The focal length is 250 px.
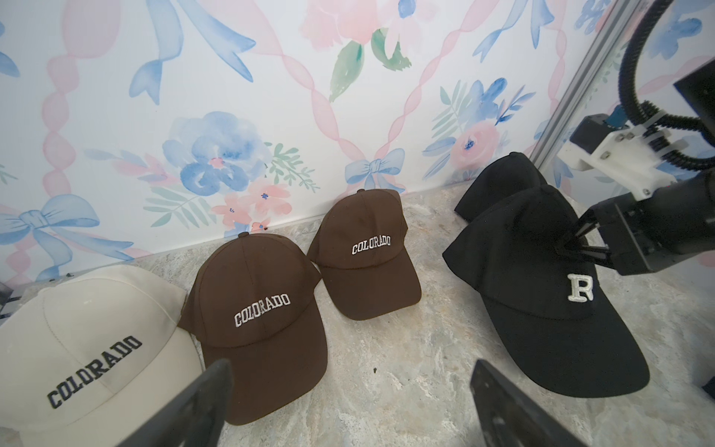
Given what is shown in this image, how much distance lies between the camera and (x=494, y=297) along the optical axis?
0.319 metres

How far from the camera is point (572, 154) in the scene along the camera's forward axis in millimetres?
274

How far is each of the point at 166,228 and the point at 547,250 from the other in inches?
23.82

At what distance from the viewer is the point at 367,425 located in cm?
30.3

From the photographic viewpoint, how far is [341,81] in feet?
1.371

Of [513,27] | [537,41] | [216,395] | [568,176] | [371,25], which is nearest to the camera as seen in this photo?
[216,395]

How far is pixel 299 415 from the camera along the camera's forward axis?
0.307 meters

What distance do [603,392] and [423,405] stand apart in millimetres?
192

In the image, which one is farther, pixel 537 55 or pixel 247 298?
pixel 537 55

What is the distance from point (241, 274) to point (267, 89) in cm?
26.4

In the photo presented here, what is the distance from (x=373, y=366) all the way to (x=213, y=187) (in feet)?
1.267

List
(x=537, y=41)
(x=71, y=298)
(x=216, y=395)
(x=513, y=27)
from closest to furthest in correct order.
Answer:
(x=216, y=395), (x=71, y=298), (x=513, y=27), (x=537, y=41)

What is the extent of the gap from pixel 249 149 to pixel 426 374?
1.410ft

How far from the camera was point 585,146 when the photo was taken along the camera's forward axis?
262 millimetres

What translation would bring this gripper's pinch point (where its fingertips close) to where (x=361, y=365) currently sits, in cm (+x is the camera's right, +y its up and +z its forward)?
(1.2, -13.0, 25.2)

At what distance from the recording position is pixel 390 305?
37.2cm

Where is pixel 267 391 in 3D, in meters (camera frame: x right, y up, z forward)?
(-0.099, -0.181, 0.293)

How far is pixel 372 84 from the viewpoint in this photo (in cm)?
44.1

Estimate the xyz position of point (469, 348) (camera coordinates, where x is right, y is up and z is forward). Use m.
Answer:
(0.173, -0.167, 0.368)

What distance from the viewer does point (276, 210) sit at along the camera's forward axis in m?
0.526

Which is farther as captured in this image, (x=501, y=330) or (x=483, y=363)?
(x=501, y=330)

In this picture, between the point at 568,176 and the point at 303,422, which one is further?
the point at 568,176

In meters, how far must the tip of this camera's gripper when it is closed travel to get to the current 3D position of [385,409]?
0.277

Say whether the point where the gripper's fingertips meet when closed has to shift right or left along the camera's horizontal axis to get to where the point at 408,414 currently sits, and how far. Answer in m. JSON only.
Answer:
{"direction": "right", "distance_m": 0.069}

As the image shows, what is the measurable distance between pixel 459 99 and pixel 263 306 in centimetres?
52.5

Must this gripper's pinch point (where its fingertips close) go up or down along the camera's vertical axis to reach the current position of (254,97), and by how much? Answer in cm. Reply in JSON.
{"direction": "up", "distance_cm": 23.7}

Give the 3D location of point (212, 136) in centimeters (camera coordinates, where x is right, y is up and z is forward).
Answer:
(-22.3, 13.5, 39.8)
